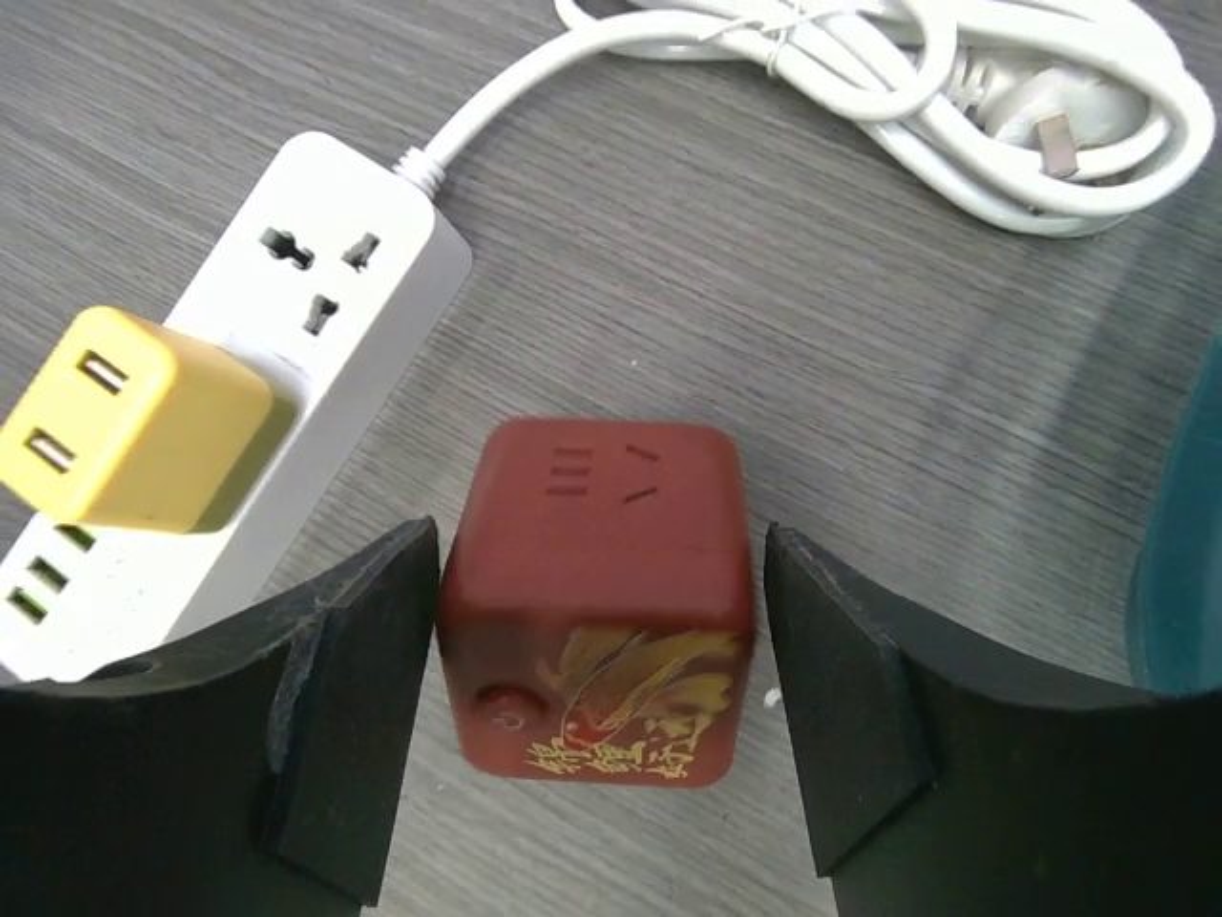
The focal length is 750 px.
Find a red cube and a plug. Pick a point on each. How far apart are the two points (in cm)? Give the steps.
Red cube: pixel (596, 621), depth ≈ 11.9 cm
Plug: pixel (138, 415), depth ≈ 14.1 cm
Difference in the image plane ≈ 9.4 cm
Depth difference = 14.1 - 11.9 = 2.2 cm
Total distance = √(difference in the image plane² + depth difference²) = √(9.4² + 2.2²) = 9.7 cm
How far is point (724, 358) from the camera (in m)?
0.205
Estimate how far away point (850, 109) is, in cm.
18.2
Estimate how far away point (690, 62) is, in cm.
21.6
